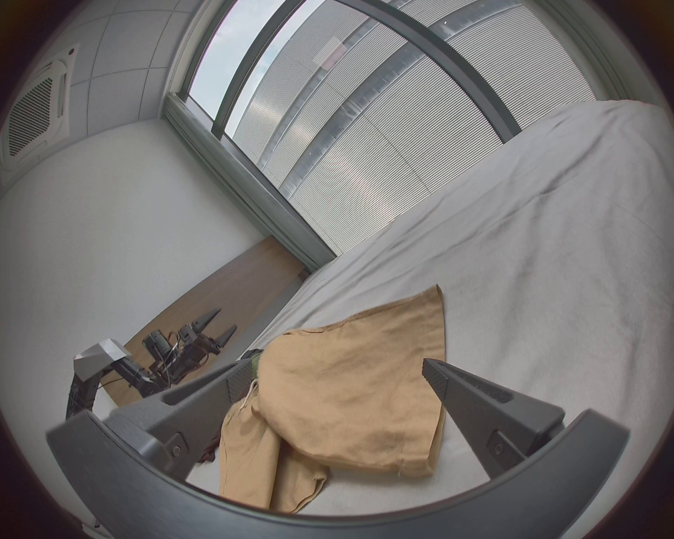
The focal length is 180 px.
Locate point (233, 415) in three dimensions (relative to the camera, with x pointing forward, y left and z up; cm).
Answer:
(32.8, 24.7, -35.3)

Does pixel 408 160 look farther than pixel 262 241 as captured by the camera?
No

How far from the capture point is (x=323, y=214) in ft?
4.137

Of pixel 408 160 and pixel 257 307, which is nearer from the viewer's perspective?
pixel 408 160

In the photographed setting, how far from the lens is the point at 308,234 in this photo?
131.7cm

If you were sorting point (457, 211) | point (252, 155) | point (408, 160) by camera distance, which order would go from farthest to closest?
point (252, 155), point (408, 160), point (457, 211)

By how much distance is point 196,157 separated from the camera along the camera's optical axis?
1.260 m

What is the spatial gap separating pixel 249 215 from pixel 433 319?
1524 millimetres

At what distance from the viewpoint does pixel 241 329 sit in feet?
3.171

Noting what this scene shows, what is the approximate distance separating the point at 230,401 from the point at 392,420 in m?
0.140

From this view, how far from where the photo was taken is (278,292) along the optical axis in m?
1.234

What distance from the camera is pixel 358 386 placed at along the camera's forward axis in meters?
0.205

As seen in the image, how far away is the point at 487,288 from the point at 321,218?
120.4 cm

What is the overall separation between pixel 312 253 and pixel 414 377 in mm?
1250

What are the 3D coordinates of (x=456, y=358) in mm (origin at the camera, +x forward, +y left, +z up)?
(147, -119, -87)

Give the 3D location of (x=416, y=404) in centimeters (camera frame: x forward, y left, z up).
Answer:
(13.0, -7.2, -12.0)

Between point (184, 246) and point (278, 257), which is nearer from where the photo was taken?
point (184, 246)

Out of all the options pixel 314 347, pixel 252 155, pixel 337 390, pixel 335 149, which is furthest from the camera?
pixel 252 155

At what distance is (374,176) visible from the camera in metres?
0.987

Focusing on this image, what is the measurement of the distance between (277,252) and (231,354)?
80.9 centimetres

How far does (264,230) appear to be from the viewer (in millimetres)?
1412

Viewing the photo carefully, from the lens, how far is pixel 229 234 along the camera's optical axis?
1.242 meters

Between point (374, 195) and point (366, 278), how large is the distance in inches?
28.52
